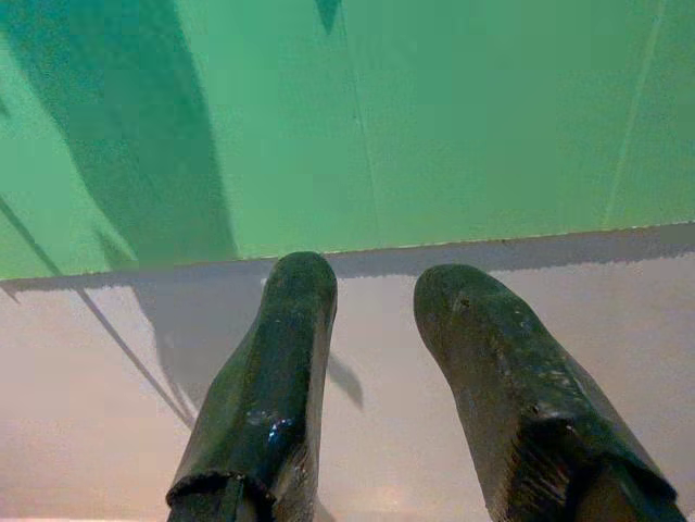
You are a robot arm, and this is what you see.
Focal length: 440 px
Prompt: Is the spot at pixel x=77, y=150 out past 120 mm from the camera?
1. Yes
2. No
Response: 1

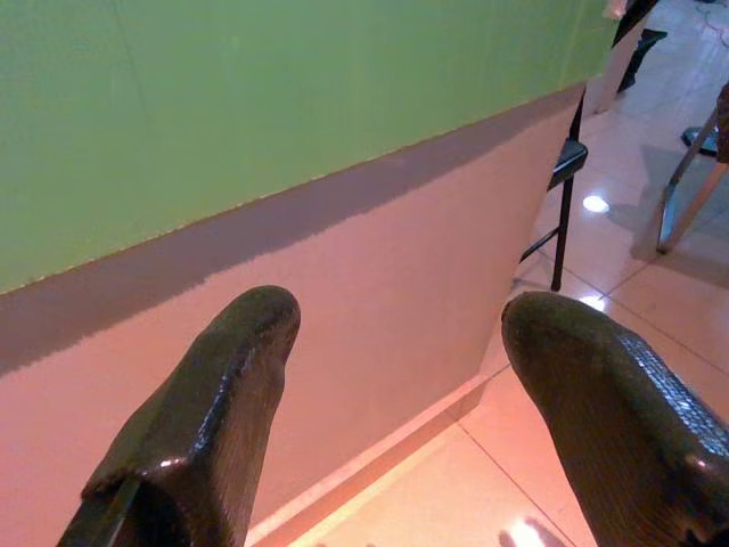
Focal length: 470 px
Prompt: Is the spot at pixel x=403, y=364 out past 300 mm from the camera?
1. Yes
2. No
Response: 1

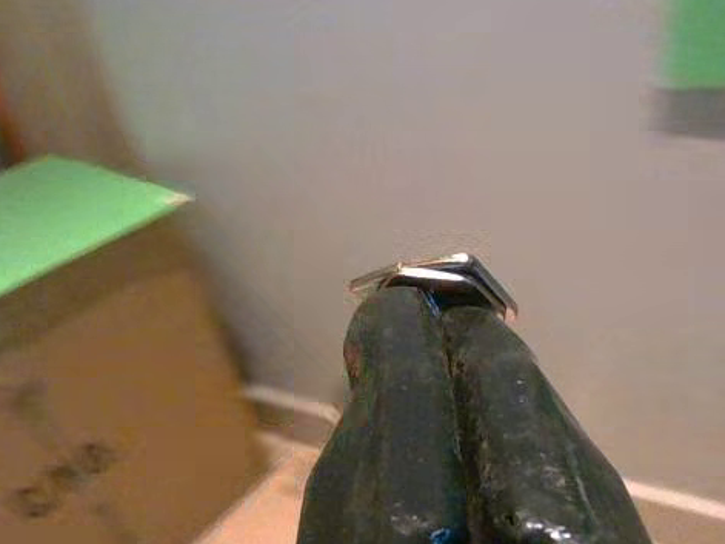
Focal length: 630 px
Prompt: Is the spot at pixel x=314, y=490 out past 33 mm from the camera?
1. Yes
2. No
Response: 1

